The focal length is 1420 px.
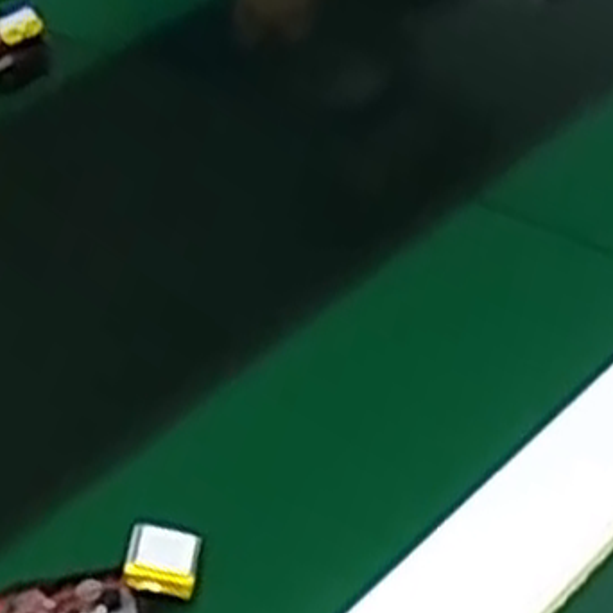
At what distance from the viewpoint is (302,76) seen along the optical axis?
4.943 ft

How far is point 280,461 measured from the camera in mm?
428

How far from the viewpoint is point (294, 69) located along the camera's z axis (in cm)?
149.6

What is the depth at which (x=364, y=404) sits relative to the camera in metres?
0.452

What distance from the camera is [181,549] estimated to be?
38.5 centimetres

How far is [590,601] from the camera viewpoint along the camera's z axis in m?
0.361

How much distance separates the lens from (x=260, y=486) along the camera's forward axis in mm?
415
